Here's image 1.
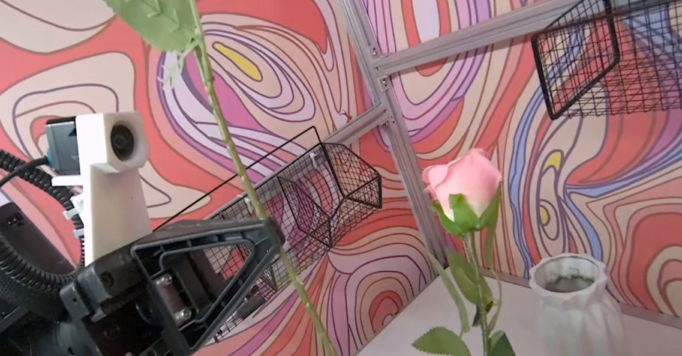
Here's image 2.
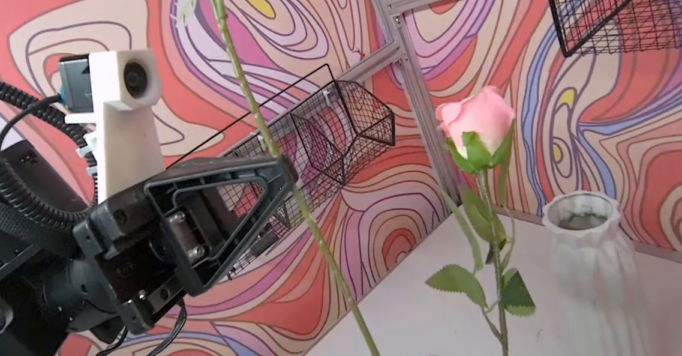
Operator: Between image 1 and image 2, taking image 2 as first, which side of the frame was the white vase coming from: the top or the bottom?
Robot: The top
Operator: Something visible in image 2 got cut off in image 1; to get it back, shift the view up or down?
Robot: Down
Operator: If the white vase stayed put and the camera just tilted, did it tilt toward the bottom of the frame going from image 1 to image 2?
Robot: Yes
